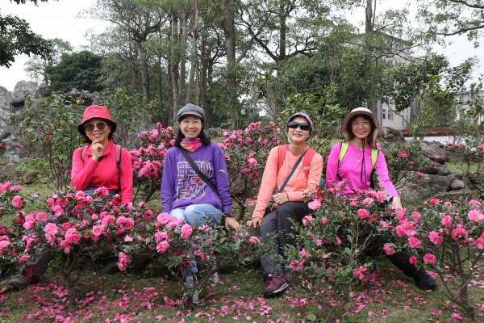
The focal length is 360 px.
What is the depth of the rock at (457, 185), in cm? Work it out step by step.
Endpoints: (449, 185), (464, 186)
Actual span ≈ 30.1 cm
Apparent span = √((464 − 449)² + (186 − 185)²) = 15 px
Distance from the camera = focal length × actual span / apparent span = 360 × 30.1 / 15 = 722.4 cm
